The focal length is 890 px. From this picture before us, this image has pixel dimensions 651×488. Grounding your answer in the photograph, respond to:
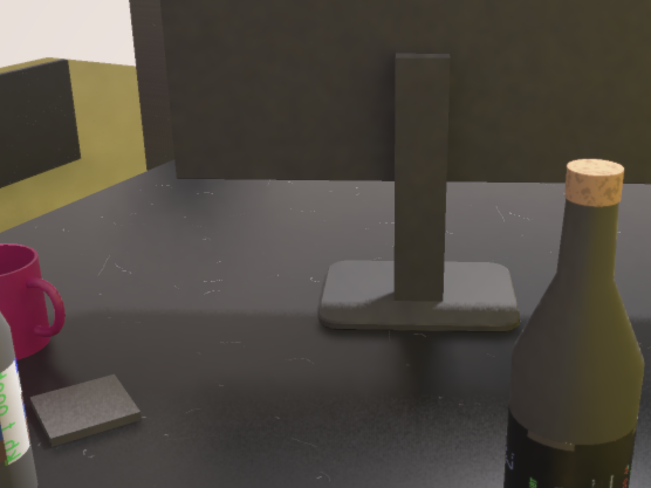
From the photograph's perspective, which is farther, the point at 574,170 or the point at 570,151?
the point at 570,151

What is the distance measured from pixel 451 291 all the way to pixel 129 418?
394mm

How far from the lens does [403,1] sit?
0.896 meters

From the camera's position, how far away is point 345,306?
3.228 feet

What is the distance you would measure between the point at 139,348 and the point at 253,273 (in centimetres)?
21.1

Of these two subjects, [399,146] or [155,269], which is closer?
[399,146]

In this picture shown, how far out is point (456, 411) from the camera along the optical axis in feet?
2.621

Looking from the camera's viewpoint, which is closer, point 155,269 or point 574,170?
point 574,170

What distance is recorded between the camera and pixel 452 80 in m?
0.921

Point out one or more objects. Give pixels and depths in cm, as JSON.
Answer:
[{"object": "monitor", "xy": [423, 93], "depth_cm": 90.2}, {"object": "tile", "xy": [84, 410], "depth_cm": 80.7}]

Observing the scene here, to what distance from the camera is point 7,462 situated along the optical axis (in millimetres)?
680

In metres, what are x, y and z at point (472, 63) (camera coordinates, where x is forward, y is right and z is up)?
(0.913, 0.152, 0.186)

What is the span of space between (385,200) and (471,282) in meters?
0.334

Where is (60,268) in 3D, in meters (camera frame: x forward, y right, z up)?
(1.127, -0.327, -0.031)

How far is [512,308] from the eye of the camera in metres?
0.967

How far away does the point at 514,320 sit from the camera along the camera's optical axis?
941 millimetres

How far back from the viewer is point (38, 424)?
804 millimetres

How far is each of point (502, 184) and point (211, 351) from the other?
657 millimetres
